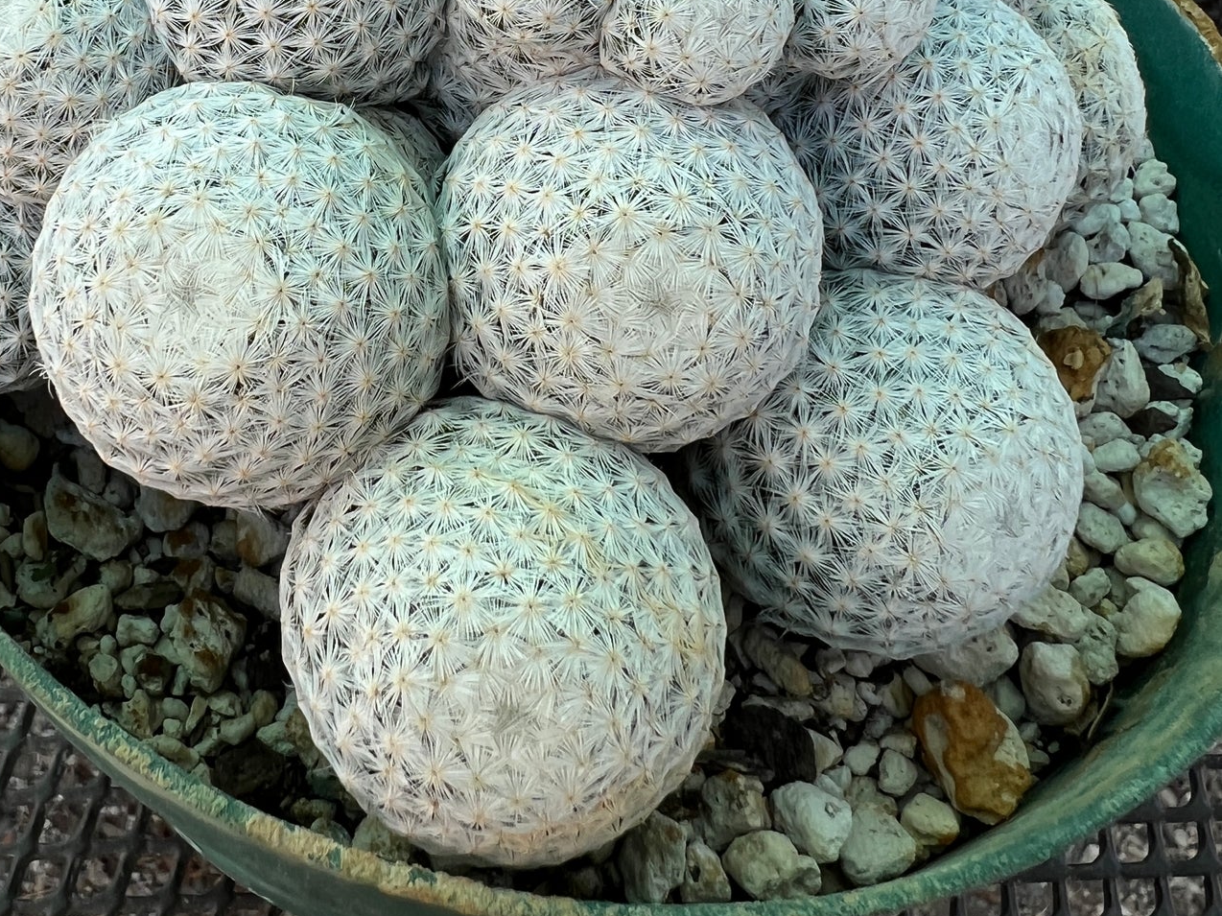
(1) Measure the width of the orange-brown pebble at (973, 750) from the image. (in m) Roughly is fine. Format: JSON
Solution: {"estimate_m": 0.02}
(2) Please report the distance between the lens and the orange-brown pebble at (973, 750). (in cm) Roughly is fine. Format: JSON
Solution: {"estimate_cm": 45}
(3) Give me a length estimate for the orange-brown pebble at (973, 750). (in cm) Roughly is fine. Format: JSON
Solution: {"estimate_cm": 3}
